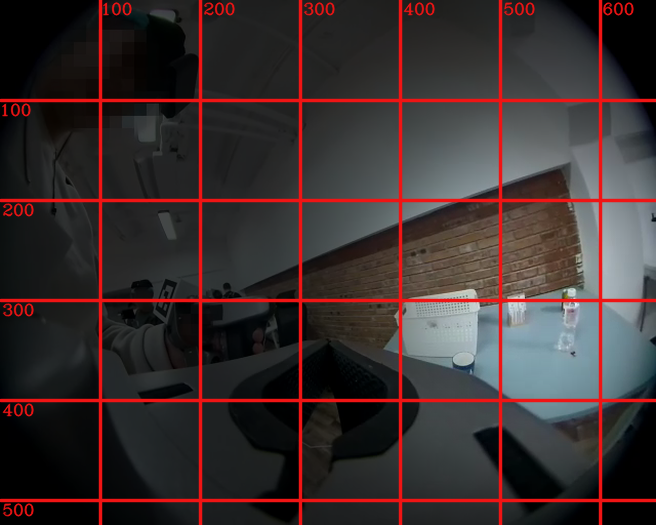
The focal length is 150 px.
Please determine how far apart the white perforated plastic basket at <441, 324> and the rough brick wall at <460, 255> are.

1.8 ft

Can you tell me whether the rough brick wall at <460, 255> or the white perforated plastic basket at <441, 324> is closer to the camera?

the white perforated plastic basket

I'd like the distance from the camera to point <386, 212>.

3.2 ft

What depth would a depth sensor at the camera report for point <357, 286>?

4.6 ft

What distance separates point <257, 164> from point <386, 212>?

7.2 ft

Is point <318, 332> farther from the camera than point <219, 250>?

nope

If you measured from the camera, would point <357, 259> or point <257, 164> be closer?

point <357, 259>

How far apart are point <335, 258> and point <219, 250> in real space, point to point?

13.2 ft

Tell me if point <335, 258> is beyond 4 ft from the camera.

yep

